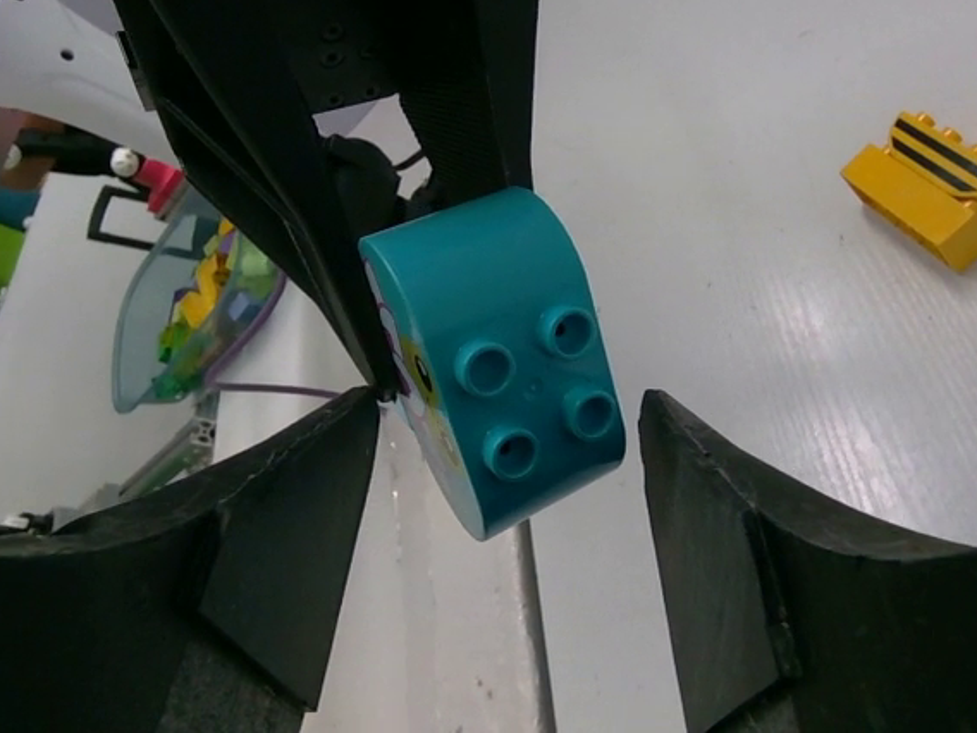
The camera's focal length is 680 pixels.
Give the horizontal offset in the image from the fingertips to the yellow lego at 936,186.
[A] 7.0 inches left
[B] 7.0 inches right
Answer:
B
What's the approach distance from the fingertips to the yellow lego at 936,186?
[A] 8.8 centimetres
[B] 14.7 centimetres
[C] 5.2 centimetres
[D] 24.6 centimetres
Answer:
B
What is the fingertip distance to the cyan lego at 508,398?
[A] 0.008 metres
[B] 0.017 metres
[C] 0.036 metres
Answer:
C
